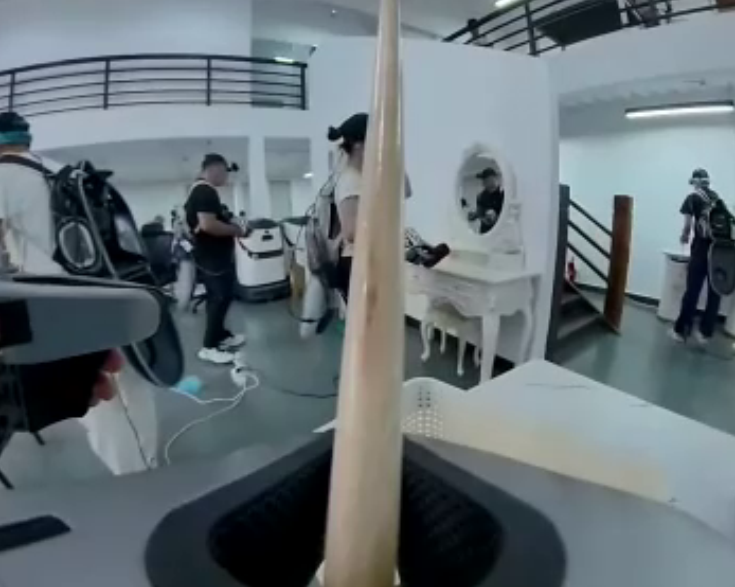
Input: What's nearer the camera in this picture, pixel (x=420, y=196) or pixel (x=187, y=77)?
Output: Pixel (x=420, y=196)
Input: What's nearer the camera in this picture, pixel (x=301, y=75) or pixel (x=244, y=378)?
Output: Pixel (x=244, y=378)
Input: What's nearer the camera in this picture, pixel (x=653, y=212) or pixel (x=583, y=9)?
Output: Pixel (x=583, y=9)
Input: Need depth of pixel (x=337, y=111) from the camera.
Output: 11.7 feet
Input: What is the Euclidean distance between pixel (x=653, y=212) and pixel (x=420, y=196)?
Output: 10.3 feet
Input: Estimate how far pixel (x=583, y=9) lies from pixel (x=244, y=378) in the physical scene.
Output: 16.0 feet
